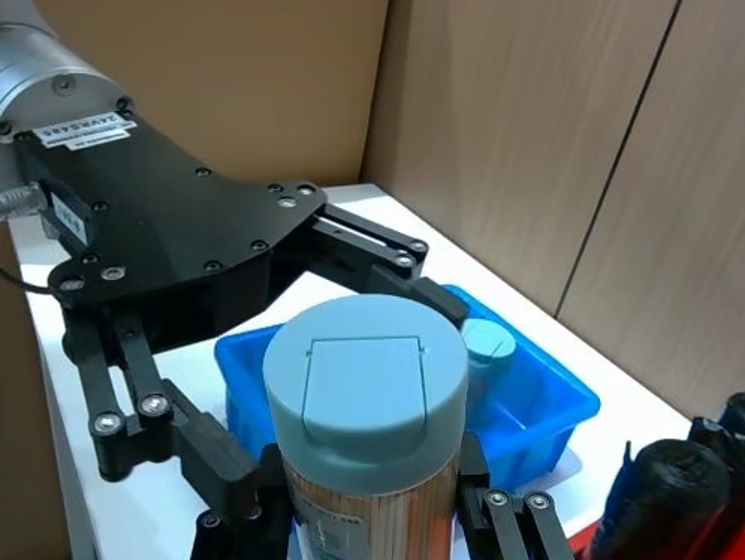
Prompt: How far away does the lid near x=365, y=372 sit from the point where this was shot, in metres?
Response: 0.126

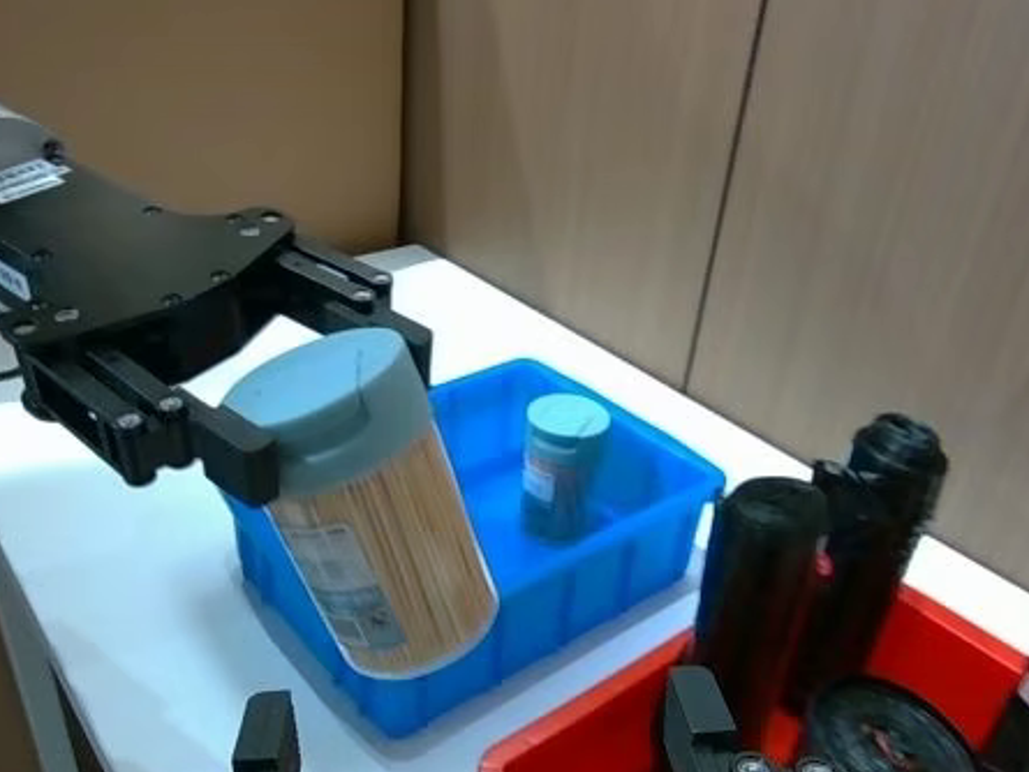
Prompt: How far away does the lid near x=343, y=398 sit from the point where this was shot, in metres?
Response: 0.203

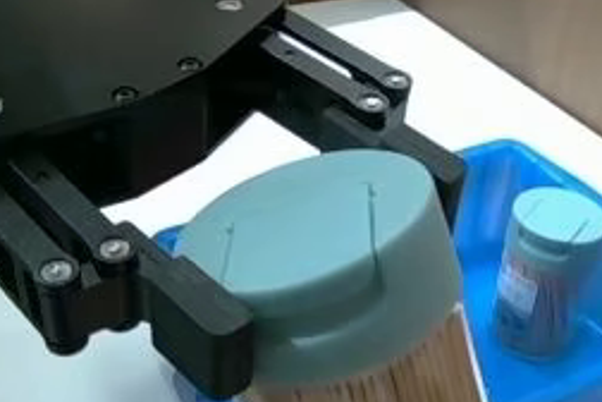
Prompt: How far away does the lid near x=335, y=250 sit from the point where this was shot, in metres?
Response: 0.155

